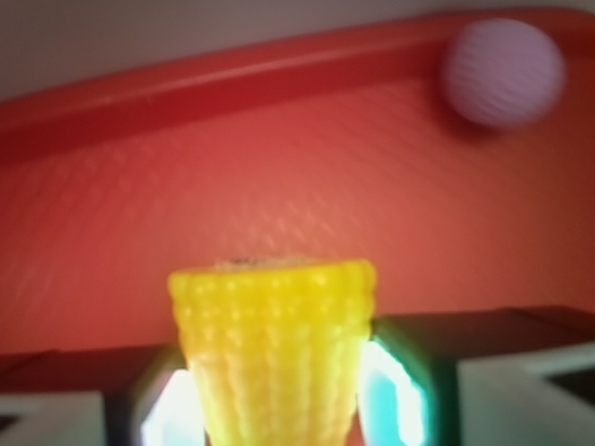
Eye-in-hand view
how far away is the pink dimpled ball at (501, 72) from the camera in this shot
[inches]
5.1 inches

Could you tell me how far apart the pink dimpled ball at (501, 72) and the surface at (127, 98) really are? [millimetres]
137 millimetres

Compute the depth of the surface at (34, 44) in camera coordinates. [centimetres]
11.2 centimetres

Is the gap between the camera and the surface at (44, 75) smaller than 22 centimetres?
Yes

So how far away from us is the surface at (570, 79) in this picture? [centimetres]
17.2 centimetres

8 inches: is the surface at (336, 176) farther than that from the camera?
No

